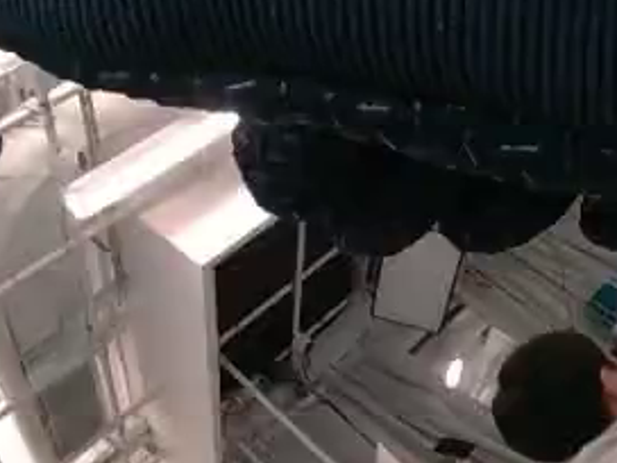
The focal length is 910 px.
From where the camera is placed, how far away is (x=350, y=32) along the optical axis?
0.069m

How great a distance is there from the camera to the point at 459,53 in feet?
0.215

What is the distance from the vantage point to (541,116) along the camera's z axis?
6.5 cm

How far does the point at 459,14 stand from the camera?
6.5cm

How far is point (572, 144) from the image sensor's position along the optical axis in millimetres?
65

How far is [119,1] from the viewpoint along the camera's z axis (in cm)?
8.0

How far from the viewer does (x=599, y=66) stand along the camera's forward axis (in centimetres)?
6.1

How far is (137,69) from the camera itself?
0.272 feet

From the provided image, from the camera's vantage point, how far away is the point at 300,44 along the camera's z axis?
72 millimetres
